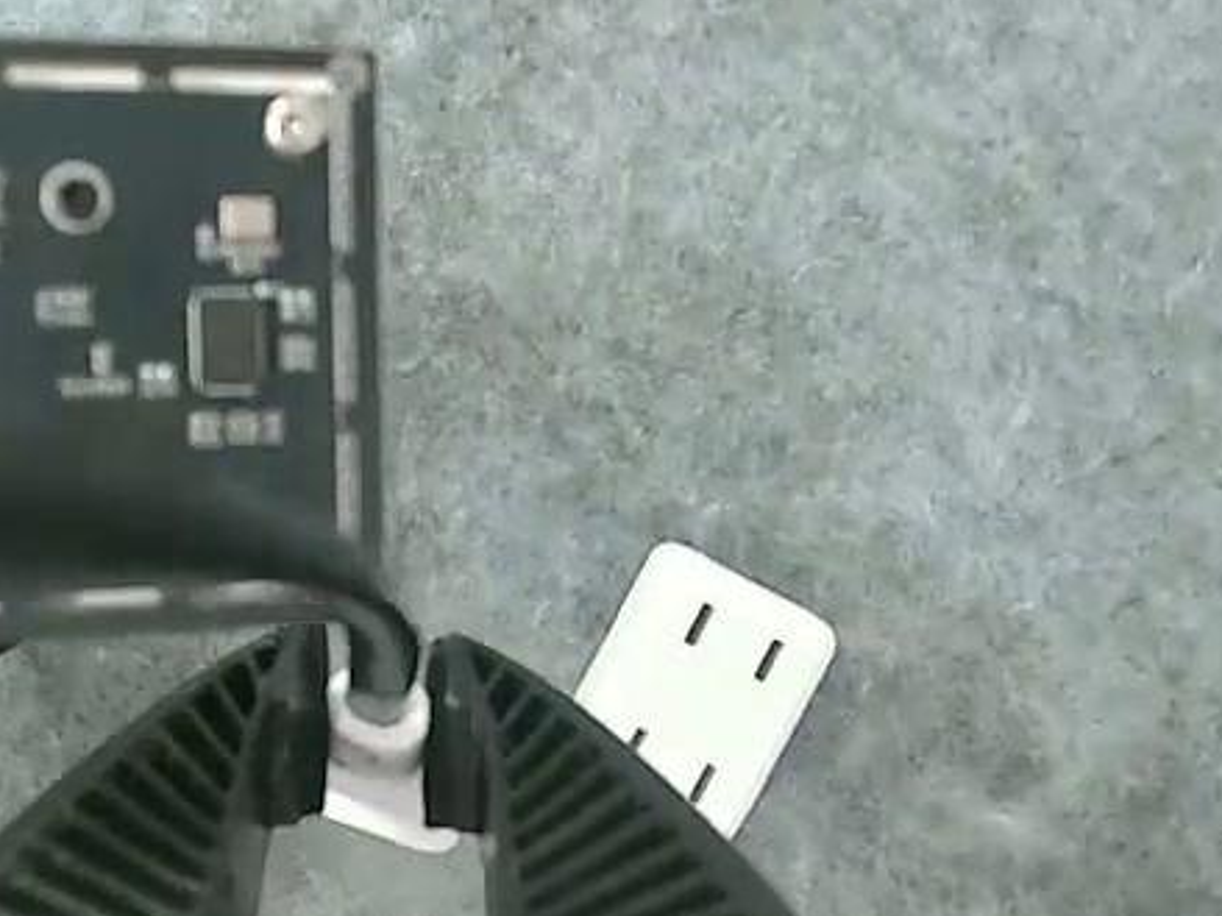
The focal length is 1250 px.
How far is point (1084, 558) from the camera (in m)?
0.215
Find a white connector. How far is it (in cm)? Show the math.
Location: (702, 677)
Endpoints: (606, 638), (791, 735)
Span in the image = sqrt((791 - 606)**2 + (735 - 638)**2) = 209 px
Actual span ~ 3.2 cm
Depth = focal length * actual span / span in the image = 1250 * 3.2 / 209 = 19.1 cm
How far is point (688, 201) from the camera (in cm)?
22.2
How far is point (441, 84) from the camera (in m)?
0.225
